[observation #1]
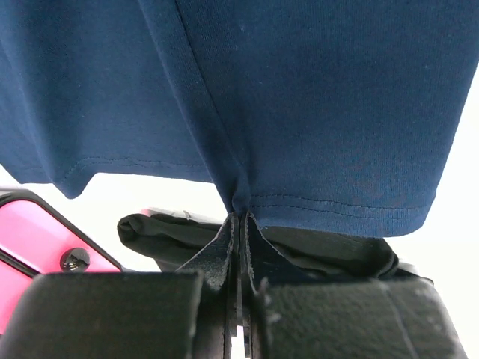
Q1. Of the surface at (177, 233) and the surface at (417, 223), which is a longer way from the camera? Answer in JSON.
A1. {"estimate": "surface at (177, 233)"}

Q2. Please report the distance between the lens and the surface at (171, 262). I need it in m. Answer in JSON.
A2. {"estimate_m": 0.216}

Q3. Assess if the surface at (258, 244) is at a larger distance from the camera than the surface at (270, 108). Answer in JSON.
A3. {"estimate": false}

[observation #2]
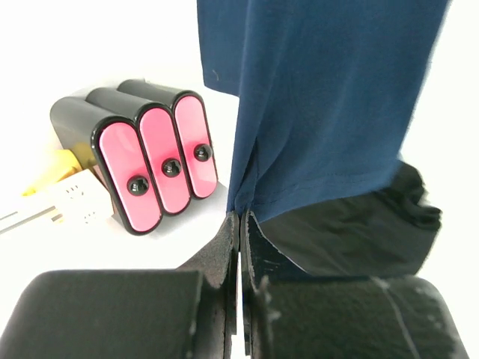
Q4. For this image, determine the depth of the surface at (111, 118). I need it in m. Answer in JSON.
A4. {"estimate_m": 0.380}

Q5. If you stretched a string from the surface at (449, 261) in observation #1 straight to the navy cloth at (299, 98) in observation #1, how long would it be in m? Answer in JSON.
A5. {"estimate_m": 0.134}

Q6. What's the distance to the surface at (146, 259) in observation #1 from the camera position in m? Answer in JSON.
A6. {"estimate_m": 0.346}

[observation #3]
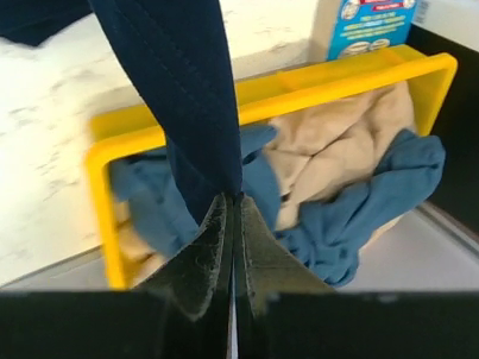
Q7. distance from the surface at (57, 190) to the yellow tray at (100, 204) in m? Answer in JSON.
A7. {"estimate_m": 0.071}

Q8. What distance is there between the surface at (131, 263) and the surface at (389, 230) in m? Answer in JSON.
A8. {"estimate_m": 0.342}

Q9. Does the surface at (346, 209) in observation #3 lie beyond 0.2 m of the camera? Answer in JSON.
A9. {"estimate": true}

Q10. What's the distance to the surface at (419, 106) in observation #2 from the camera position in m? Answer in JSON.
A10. {"estimate_m": 0.252}

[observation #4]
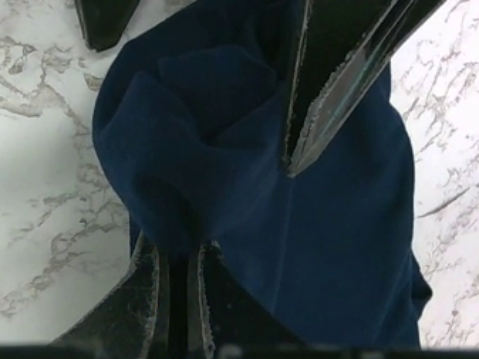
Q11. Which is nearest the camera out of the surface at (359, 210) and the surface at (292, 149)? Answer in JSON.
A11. {"estimate": "surface at (292, 149)"}

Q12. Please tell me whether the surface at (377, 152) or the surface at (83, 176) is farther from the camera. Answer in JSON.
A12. {"estimate": "surface at (377, 152)"}

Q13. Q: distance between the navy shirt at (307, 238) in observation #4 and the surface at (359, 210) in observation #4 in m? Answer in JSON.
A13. {"estimate_m": 0.030}

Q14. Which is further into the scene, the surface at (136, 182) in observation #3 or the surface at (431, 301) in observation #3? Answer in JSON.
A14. {"estimate": "surface at (136, 182) in observation #3"}

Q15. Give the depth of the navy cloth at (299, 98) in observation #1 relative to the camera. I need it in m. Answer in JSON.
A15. {"estimate_m": 0.117}

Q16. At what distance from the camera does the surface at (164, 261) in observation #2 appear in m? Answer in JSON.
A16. {"estimate_m": 0.463}

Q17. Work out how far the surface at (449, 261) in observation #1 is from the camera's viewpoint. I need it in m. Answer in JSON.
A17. {"estimate_m": 0.167}

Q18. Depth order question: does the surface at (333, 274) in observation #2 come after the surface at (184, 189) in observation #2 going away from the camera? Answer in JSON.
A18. {"estimate": false}

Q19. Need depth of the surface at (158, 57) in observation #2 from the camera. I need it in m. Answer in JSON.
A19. {"estimate_m": 0.508}

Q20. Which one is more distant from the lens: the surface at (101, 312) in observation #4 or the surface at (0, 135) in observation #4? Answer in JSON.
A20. {"estimate": "surface at (0, 135) in observation #4"}

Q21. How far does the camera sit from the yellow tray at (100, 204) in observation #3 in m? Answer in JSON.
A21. {"estimate_m": 0.350}

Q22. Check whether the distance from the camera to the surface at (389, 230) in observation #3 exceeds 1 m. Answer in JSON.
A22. {"estimate": false}

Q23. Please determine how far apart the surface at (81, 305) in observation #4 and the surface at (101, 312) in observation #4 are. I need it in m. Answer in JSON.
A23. {"estimate_m": 0.144}

